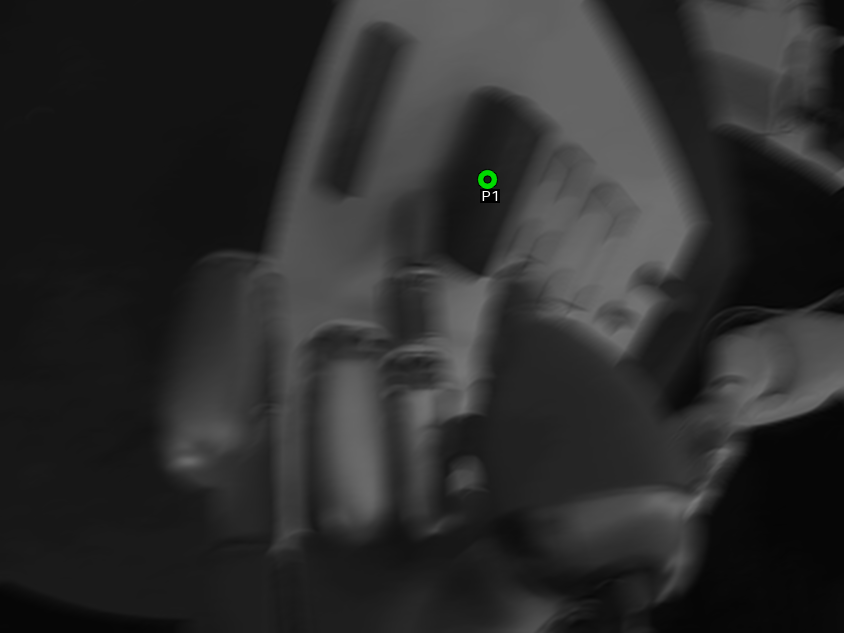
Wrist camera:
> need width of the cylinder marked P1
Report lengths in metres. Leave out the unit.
0.030
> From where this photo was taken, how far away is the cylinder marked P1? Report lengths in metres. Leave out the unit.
0.120
